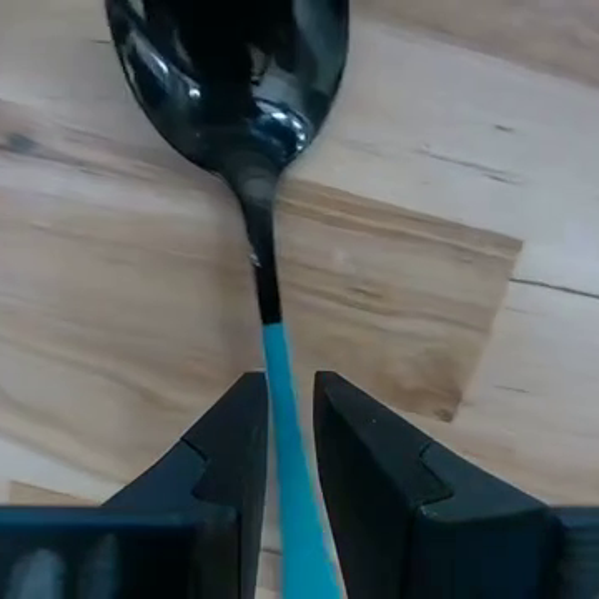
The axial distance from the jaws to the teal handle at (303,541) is 6 millimeters.
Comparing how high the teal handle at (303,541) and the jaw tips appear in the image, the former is lower.
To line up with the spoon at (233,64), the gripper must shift left.
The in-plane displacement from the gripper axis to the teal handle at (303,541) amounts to 3 millimeters right and 43 millimeters down.
